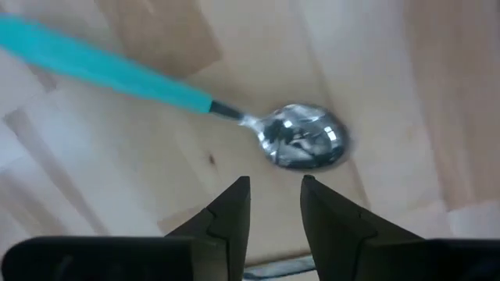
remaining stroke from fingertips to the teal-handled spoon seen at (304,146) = 3.9 cm
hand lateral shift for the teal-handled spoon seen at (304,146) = right by 2.0 cm
